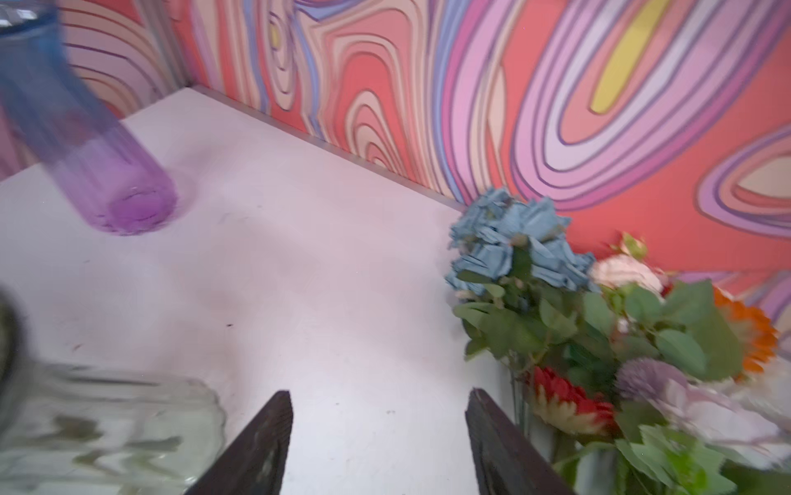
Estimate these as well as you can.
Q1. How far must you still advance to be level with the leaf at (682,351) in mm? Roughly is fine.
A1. 138 millimetres

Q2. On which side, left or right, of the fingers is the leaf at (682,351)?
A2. right

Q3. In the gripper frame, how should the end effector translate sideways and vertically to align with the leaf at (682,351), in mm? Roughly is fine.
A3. right: 291 millimetres and down: 117 millimetres

